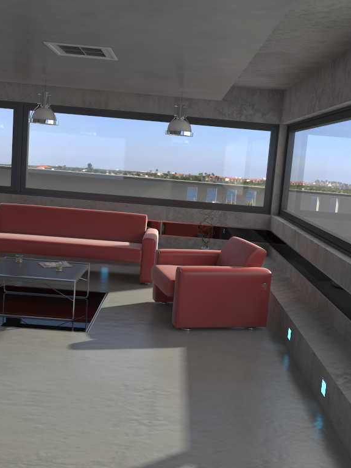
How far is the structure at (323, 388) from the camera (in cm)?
408.6
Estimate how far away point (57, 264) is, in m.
6.291
